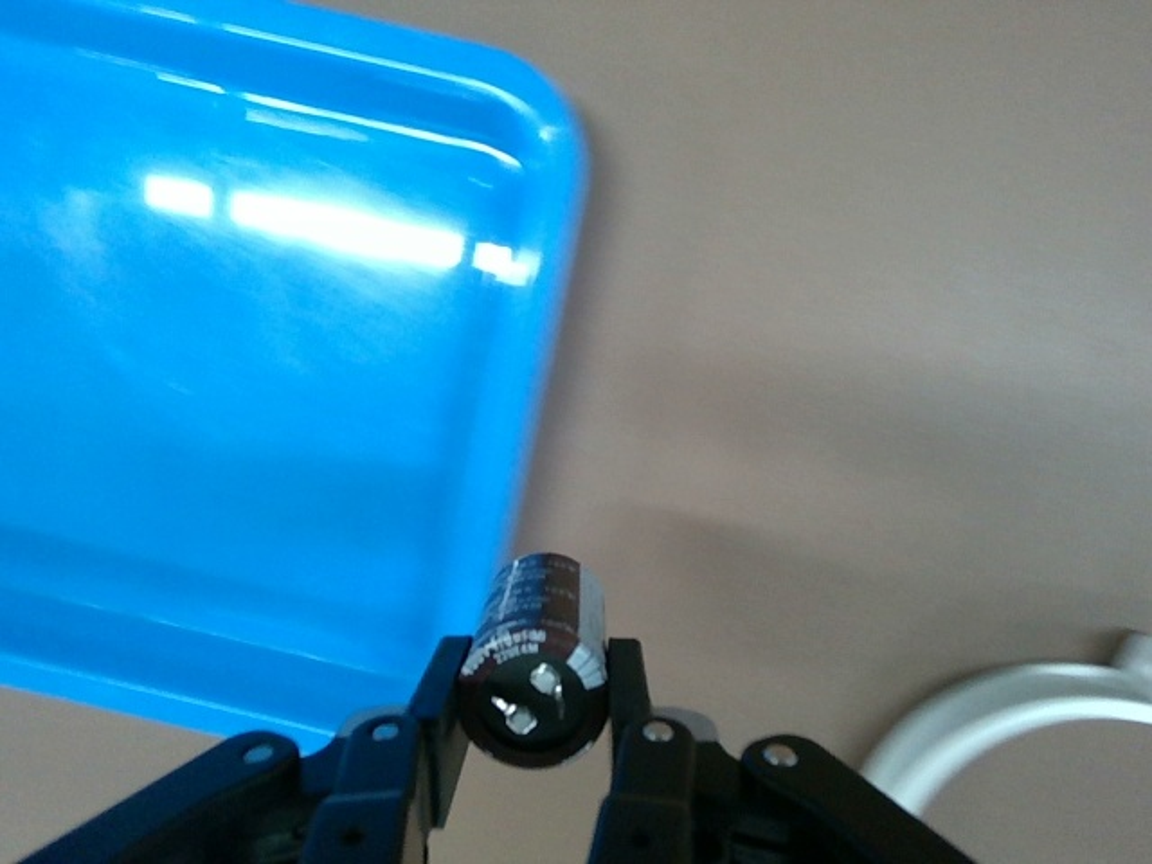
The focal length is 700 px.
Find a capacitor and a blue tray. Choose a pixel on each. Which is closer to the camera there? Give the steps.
Capacitor: at (533, 674), depth ~ 13.5 cm
Blue tray: at (290, 220), depth ~ 26.1 cm
Depths: 13.5 < 26.1
Closer: capacitor
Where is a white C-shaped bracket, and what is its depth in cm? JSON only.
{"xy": [1001, 706], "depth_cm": 26.4}
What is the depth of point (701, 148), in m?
0.25
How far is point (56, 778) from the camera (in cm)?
30.9
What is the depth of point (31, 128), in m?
0.26
